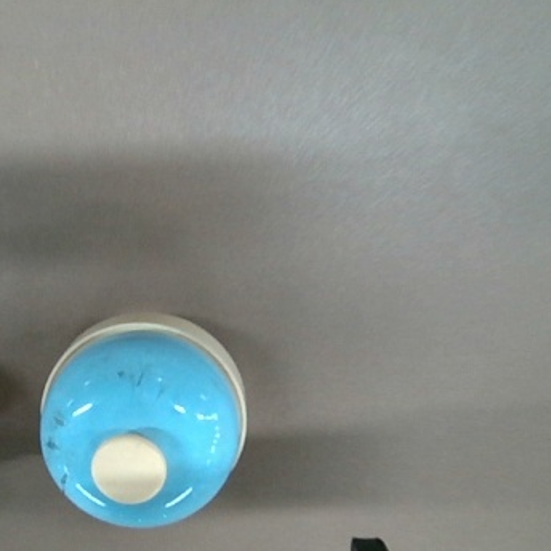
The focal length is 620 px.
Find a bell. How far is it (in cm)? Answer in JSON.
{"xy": [144, 439], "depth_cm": 16.7}
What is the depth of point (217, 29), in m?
0.176
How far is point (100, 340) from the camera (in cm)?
18.7
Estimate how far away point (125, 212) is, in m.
0.189
